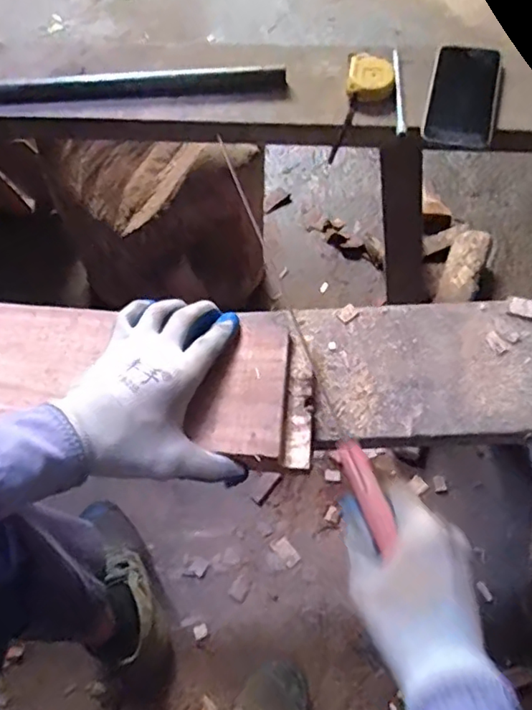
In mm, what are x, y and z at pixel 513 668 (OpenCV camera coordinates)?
(338, 429, 776)

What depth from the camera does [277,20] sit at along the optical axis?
5.394 feet

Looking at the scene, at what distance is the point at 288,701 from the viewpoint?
735 mm

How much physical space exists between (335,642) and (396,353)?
0.521 metres

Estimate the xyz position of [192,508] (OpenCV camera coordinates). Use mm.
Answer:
(-119, 248, 917)

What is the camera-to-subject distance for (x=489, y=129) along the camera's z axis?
2.061 feet

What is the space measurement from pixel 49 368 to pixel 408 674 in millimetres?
353

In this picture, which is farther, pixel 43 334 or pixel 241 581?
pixel 241 581

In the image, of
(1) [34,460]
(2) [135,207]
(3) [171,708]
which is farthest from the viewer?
(2) [135,207]

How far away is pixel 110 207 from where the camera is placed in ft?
2.852

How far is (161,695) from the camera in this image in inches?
31.24

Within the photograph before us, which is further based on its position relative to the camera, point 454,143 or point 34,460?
point 454,143

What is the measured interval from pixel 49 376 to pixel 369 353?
10.88 inches

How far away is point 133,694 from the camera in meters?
0.796

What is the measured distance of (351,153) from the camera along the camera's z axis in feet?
4.360

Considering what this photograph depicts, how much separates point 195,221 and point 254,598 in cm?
57.6

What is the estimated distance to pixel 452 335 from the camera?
509 mm

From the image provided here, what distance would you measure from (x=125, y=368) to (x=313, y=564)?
0.568 metres

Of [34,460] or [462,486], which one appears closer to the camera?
[34,460]

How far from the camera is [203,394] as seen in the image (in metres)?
0.463

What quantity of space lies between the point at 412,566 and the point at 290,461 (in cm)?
12.2

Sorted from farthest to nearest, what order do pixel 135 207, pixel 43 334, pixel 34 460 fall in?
pixel 135 207, pixel 43 334, pixel 34 460

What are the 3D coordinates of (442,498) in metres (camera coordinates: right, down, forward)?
(0.281, 0.230, 0.906)
